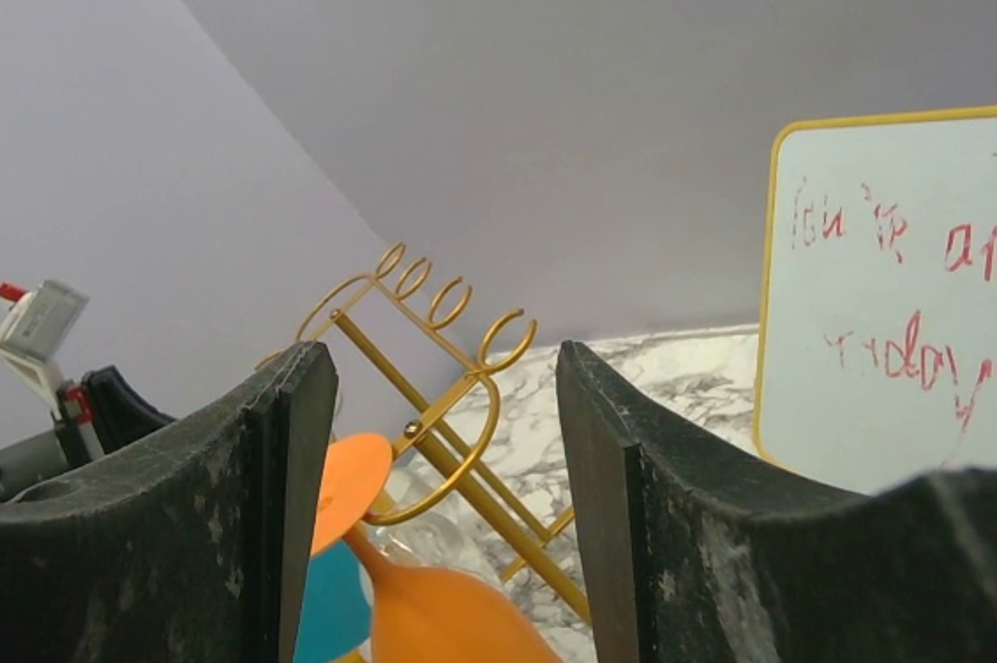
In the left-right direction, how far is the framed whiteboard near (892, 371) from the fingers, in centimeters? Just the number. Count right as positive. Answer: 29.2
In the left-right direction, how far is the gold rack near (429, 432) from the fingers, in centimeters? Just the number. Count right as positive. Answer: -1.1
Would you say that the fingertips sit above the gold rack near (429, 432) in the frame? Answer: yes
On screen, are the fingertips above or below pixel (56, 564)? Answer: above
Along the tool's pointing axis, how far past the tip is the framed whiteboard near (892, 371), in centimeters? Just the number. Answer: 16.3
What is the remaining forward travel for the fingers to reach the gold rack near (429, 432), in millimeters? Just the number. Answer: 61
